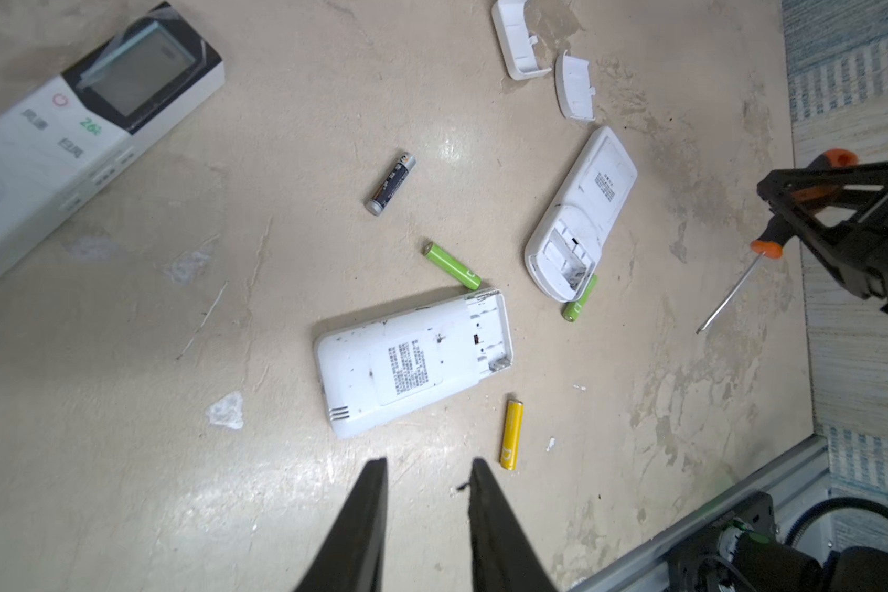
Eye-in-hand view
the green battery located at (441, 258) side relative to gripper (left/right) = right
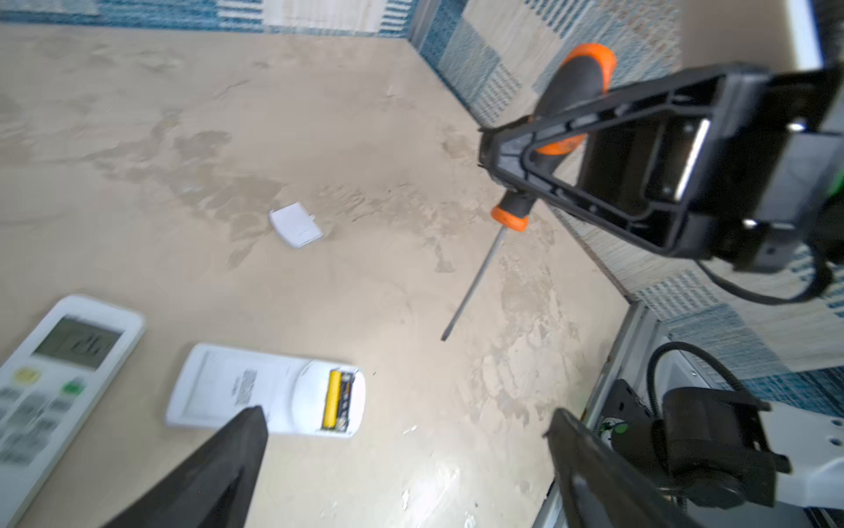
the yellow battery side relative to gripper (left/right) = left
